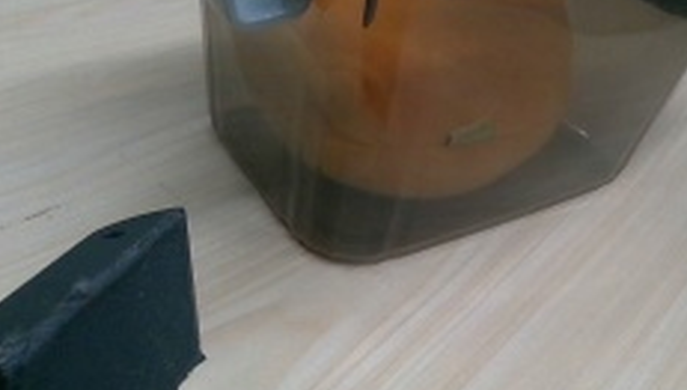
Q1. distance from camera to the surface at [173, 96]? A rough figure will do.
A1. 333 millimeters

Q2. Which is farther away in this picture, the surface at [52, 13] or the surface at [322, 269]?
A2. the surface at [52, 13]

Q3. What's the depth of the surface at [263, 227] in this frame? A rough figure will do.
A3. 266 millimeters

Q4. Which is the more faraway one, the surface at [227, 144] or the surface at [385, 334]?
A4. the surface at [227, 144]

Q5. Distance of the surface at [676, 10] from the lens? A rough figure will do.
A5. 247 millimeters

Q6. Estimate the distance that separates the surface at [52, 13] and the surface at [676, 10]. A rough figure will do.
A6. 326 millimeters

Q7. Could you tell me how far apart the surface at [173, 96] and the surface at [227, 144] really are? A rough figure will do.
A7. 52 millimeters

